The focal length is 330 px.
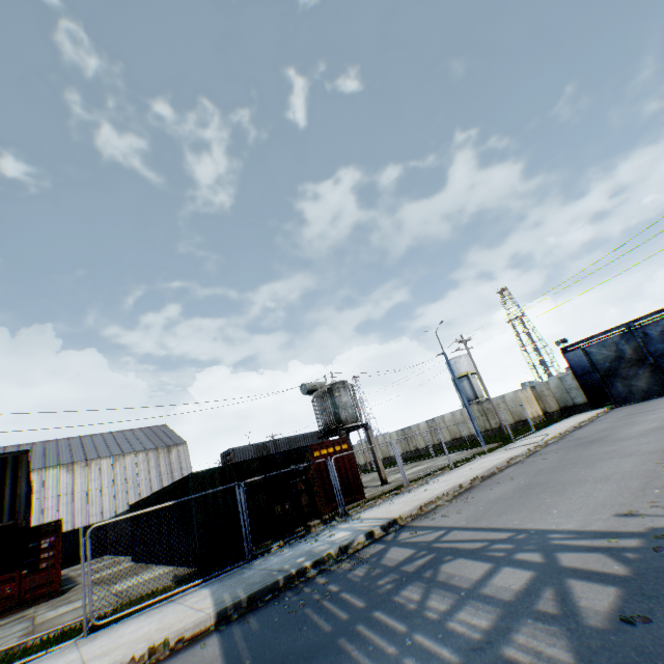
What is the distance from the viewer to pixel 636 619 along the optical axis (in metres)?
3.16

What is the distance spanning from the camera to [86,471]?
44406 mm

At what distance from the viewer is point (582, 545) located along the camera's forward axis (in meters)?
5.00

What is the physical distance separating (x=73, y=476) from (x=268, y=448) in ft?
96.0

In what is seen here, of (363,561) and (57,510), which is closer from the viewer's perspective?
(363,561)

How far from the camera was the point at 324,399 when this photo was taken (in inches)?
811

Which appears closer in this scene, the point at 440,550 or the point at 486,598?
the point at 486,598

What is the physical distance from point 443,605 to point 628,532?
3045mm

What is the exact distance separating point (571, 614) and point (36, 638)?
11346 millimetres

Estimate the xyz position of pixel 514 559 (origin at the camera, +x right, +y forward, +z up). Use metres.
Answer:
(2.86, 5.21, -3.57)

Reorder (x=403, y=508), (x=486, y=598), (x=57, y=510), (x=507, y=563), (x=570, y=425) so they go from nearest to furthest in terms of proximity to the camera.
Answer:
(x=486, y=598)
(x=507, y=563)
(x=403, y=508)
(x=570, y=425)
(x=57, y=510)

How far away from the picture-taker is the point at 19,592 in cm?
1348

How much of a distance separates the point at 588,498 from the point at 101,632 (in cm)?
1083

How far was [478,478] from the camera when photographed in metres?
13.0

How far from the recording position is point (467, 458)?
2062cm

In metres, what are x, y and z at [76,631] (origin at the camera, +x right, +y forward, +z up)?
(-6.12, 7.95, -7.16)

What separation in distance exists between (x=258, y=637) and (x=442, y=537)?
4184 millimetres

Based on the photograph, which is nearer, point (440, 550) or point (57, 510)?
point (440, 550)

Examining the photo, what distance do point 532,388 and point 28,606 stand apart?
39125 millimetres

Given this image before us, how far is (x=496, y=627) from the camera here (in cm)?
368

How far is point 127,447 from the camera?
50.4m

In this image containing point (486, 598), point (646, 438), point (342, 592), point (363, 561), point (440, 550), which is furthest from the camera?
point (646, 438)

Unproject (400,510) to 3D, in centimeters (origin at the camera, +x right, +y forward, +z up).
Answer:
(219, 1053, -568)
